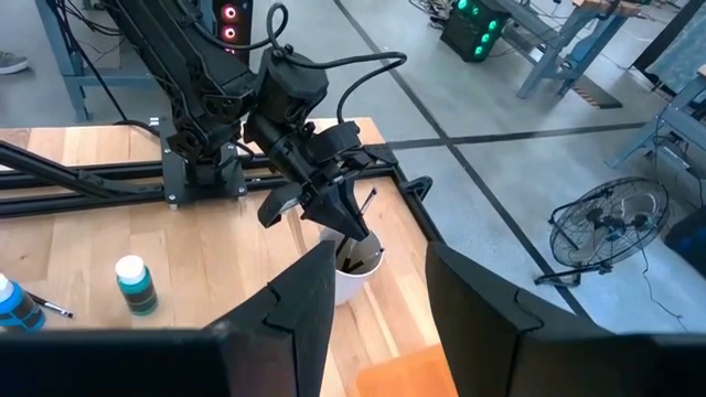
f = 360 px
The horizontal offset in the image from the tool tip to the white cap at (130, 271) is 257 millimetres to the left.
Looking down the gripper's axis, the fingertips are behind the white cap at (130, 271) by 245 millimetres.
